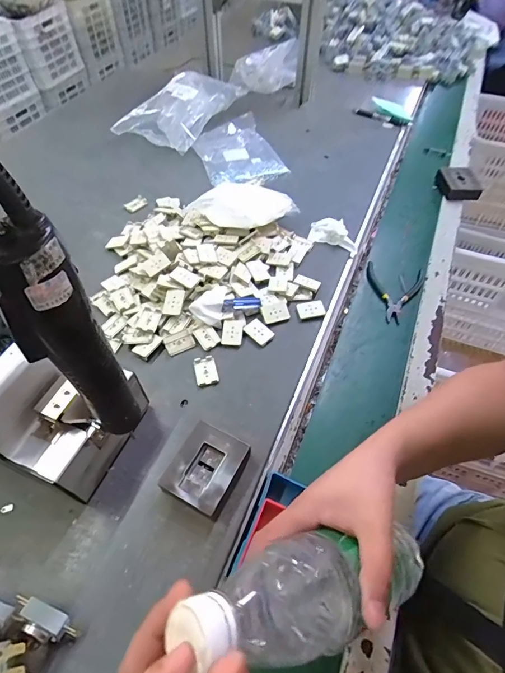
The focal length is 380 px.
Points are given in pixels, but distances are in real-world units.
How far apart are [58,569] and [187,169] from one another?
669 mm

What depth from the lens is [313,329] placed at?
1.762 feet

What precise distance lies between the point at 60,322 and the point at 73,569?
278 mm

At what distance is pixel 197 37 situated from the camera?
3.041 ft

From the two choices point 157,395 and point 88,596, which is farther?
point 157,395

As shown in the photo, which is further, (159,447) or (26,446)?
(159,447)

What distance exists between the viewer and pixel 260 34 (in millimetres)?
1203

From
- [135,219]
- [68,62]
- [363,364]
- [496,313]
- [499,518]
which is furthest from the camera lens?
[68,62]

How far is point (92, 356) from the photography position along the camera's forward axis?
0.252 m

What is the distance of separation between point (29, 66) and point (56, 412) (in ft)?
6.739

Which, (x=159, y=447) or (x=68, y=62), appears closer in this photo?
(x=159, y=447)

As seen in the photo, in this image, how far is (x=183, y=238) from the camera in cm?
60.7

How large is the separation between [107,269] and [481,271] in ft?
2.684

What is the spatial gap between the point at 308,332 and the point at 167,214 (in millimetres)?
318

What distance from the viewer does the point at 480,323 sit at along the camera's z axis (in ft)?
3.319

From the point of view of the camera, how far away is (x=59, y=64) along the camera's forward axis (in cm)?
181.4

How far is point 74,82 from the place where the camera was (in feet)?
6.271

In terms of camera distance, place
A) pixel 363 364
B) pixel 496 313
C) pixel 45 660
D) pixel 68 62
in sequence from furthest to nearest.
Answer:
pixel 68 62 → pixel 496 313 → pixel 363 364 → pixel 45 660

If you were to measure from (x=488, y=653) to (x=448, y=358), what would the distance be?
0.820 metres

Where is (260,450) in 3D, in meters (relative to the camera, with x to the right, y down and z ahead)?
(0.009, 0.129, 0.433)

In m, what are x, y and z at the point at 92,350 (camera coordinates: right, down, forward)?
(-0.104, 0.009, 0.249)

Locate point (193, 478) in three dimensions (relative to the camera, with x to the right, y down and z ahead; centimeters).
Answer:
(-6.1, 14.8, 39.7)

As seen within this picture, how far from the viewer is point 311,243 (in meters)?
0.623
